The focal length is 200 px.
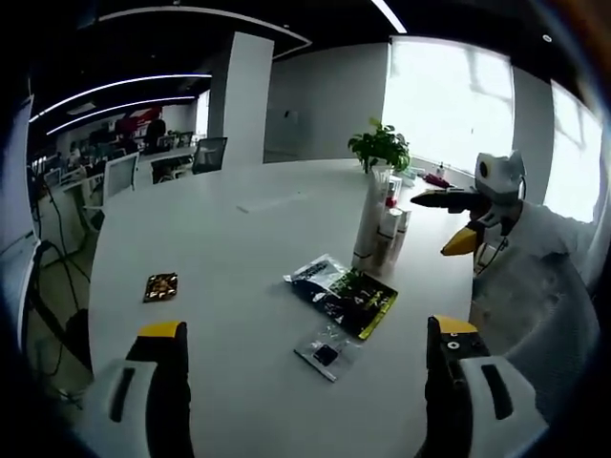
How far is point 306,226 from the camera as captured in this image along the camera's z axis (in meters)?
0.49

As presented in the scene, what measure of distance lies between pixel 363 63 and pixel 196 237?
10.272 feet

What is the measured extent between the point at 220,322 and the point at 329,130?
3103 millimetres

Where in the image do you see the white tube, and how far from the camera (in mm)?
(370, 218), 306 mm

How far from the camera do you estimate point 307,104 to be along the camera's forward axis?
2.91 m

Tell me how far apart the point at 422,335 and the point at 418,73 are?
2915 millimetres

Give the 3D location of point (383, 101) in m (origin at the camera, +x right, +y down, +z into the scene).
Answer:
(0.987, -1.702, 2.162)

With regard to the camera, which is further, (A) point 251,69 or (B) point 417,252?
(A) point 251,69

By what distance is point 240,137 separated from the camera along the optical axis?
257.7cm

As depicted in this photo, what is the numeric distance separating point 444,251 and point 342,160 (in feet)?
5.26

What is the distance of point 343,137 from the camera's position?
2.72 meters

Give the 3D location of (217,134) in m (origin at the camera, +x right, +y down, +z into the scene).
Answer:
(-1.355, -1.402, 2.507)

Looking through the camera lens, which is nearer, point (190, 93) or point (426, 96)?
point (426, 96)

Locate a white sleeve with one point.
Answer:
(535, 286)

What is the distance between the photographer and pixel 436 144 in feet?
6.42

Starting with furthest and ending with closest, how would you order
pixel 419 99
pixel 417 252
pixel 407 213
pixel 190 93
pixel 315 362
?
pixel 190 93, pixel 419 99, pixel 417 252, pixel 407 213, pixel 315 362

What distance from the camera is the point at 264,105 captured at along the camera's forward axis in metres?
2.59

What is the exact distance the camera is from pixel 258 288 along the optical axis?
0.966 ft

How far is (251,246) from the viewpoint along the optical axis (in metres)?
0.39
